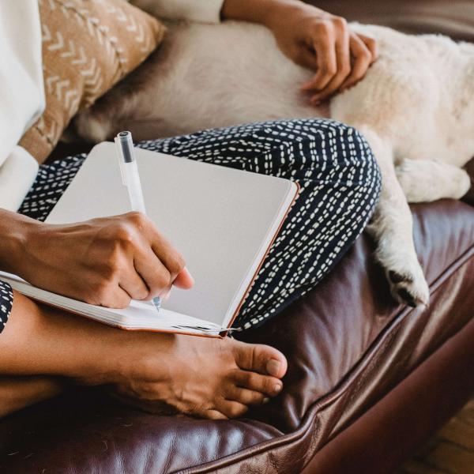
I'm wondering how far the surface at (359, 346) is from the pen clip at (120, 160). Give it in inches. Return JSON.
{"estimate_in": 12.0}
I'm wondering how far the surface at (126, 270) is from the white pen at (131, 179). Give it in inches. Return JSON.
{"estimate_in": 2.8}
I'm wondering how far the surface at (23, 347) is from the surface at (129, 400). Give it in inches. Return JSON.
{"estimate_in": 4.5}
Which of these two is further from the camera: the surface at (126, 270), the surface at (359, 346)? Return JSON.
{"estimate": "surface at (359, 346)"}
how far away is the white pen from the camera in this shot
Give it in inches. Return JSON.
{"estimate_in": 29.1}
